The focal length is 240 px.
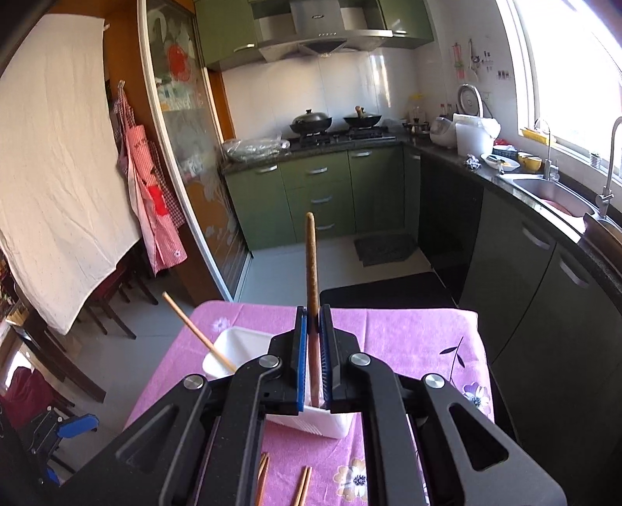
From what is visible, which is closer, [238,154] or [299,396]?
[299,396]

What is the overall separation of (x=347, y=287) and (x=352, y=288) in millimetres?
34

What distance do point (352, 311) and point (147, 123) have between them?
122.6cm

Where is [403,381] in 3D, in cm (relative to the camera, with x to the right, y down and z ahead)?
(3.4, 4.5, 7.3)

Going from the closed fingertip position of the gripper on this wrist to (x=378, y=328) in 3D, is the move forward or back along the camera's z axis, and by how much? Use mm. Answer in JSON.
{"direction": "forward", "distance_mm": 264}

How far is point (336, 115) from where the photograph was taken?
178.1cm

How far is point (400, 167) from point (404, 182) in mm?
122

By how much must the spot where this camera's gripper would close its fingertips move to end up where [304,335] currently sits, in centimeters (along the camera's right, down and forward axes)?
(-0.3, -0.3, -3.0)

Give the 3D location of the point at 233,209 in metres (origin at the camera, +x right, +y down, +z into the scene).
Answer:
(-0.581, -0.361, 1.764)

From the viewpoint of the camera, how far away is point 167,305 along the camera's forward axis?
166.6 centimetres

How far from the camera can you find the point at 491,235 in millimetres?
727

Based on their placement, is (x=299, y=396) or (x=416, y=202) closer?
(x=299, y=396)

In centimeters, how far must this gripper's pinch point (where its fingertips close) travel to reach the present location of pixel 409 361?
28.2

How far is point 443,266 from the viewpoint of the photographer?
1.25 m

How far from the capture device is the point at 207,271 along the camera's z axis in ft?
4.27

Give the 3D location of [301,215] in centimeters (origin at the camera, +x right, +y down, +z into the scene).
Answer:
(-5.4, -31.0, 176.3)

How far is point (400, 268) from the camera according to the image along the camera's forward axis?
5.150 feet

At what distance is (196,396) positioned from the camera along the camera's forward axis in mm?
61

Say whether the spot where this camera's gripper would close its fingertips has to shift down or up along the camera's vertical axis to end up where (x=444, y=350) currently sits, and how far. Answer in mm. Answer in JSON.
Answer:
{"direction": "down", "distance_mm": 115}

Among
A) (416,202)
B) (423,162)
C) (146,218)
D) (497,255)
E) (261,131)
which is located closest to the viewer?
(497,255)

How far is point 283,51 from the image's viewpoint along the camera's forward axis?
1.29 m

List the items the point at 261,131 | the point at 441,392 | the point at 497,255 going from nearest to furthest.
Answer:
the point at 441,392
the point at 497,255
the point at 261,131

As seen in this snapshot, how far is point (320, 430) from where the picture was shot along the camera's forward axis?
0.22m

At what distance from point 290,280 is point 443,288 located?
3.376ft

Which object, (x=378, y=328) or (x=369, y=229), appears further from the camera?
(x=369, y=229)

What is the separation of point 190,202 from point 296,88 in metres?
1.33

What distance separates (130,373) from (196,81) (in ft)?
6.68
